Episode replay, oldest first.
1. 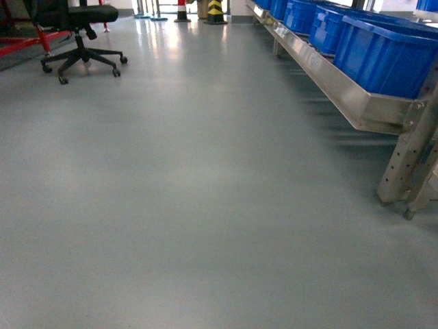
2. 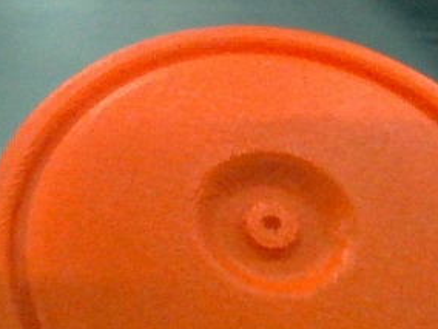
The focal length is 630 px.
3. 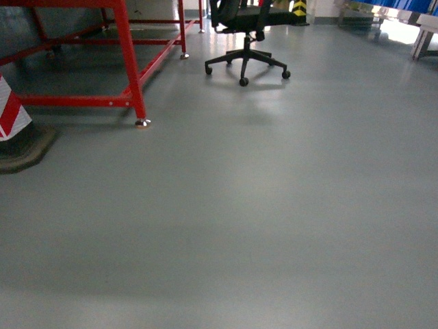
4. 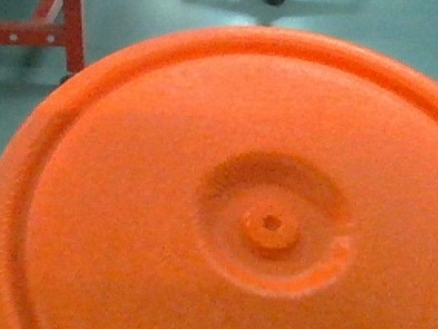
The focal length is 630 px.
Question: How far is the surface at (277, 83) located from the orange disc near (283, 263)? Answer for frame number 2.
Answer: about 2.0 cm

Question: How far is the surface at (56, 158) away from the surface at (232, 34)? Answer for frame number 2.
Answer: about 2.5 cm

